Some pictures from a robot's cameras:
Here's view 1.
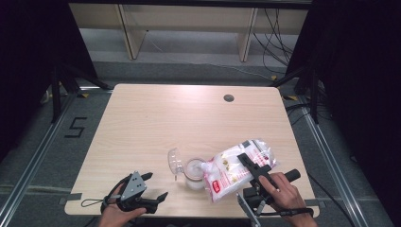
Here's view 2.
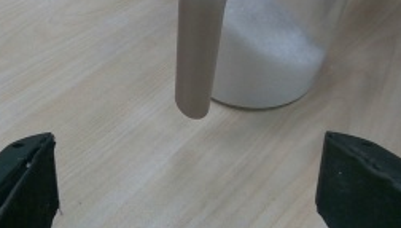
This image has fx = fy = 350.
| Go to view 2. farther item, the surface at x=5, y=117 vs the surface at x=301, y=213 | the surface at x=5, y=117 |
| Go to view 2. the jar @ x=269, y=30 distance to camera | 6.4 inches |
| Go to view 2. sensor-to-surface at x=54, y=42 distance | 9.2 inches |
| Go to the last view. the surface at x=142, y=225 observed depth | 5.8 inches |
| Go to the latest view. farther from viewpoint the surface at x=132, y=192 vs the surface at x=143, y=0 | the surface at x=143, y=0 |
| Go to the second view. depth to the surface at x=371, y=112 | 8.0 inches |
